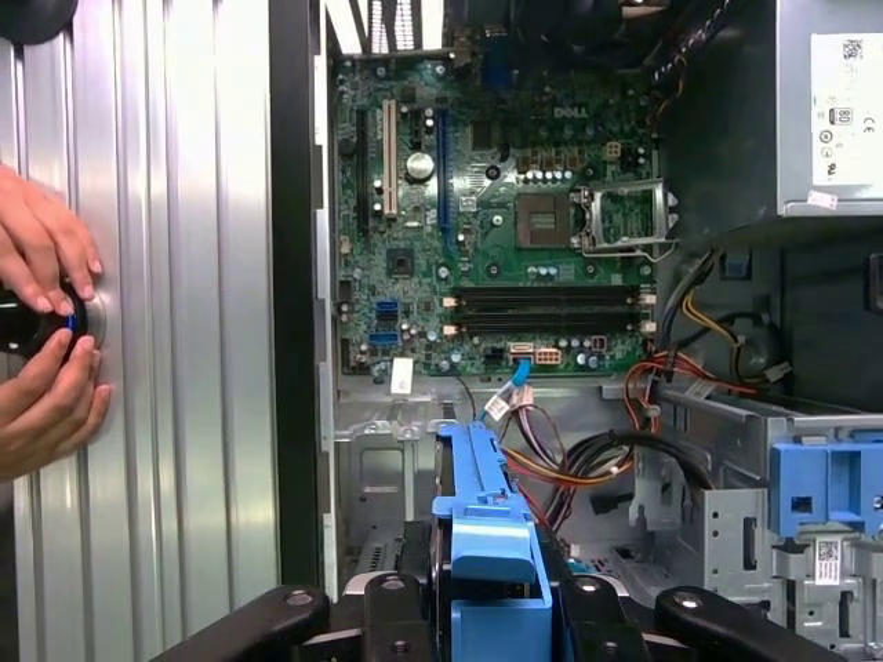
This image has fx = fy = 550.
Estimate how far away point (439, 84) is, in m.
0.417
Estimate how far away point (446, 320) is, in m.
0.421
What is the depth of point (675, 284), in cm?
43.5
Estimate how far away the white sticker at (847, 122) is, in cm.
28.1
